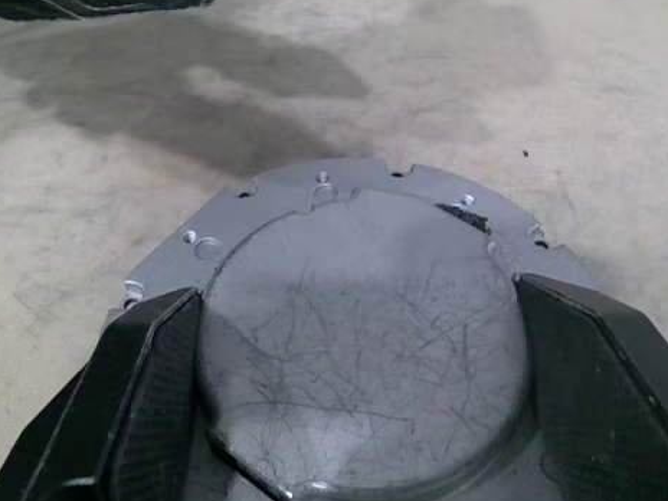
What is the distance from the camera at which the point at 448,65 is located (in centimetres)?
22.6

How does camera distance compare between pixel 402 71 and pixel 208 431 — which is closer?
pixel 208 431

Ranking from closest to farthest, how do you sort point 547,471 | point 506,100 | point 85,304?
point 547,471 < point 85,304 < point 506,100

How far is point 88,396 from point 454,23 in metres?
0.224

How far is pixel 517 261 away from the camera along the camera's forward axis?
112 mm

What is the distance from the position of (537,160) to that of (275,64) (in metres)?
0.109

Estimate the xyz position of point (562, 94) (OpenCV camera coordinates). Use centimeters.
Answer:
(8.4, -5.8, 21.3)

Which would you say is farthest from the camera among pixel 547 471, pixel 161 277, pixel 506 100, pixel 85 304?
pixel 506 100

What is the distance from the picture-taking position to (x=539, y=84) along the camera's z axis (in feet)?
0.713

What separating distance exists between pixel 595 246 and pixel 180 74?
166mm

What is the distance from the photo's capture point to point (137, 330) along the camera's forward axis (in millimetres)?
78

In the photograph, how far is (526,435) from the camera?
92mm

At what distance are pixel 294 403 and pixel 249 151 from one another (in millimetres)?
129

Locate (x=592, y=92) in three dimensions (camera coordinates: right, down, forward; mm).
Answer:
(95, -58, 213)

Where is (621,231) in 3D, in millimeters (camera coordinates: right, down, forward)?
(87, -6, 175)

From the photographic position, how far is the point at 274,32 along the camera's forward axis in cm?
24.2

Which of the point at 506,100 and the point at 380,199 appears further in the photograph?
the point at 506,100

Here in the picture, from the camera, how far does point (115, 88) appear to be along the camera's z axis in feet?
0.738

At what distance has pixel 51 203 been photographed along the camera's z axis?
19.0 cm

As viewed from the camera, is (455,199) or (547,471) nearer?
(547,471)

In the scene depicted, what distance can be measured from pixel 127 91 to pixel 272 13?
0.074 meters

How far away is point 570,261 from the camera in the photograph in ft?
0.373

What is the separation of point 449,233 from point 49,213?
0.461 feet
